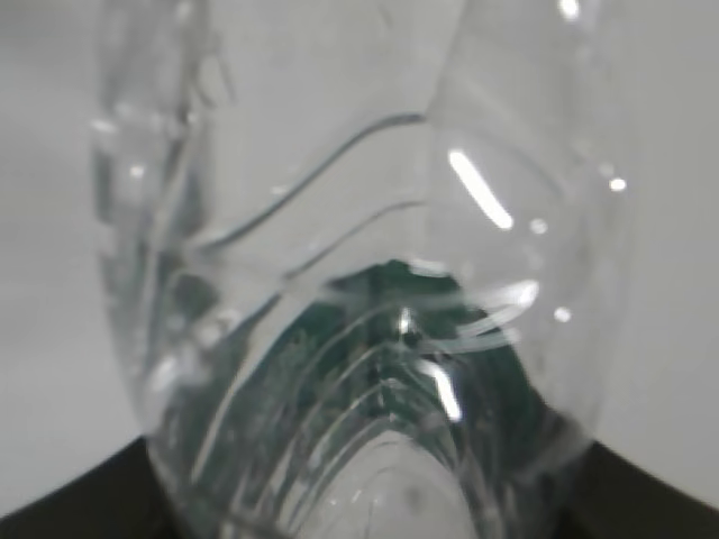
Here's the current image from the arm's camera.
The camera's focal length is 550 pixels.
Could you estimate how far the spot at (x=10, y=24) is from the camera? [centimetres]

~17.4 centimetres.

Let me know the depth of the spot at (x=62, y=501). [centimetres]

~6.6 centimetres.

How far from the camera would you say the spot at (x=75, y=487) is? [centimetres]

~6.9 centimetres.

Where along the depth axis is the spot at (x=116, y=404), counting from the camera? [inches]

~11.0 inches.

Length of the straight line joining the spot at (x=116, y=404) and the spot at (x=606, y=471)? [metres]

~0.263 metres.

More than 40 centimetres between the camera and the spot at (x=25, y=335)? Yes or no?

No.

